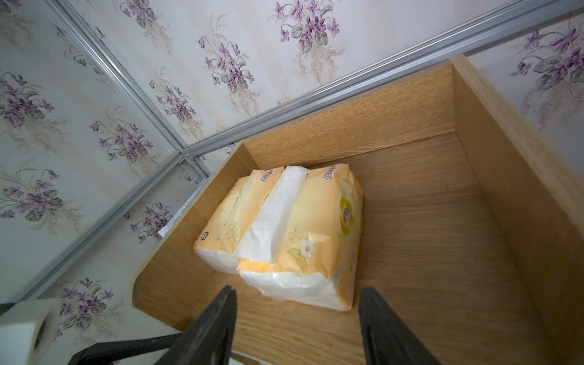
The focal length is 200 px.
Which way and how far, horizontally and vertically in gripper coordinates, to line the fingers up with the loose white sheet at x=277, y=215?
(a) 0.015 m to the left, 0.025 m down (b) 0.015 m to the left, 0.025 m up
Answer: a
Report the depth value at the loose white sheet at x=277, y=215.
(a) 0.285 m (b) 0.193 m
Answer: b
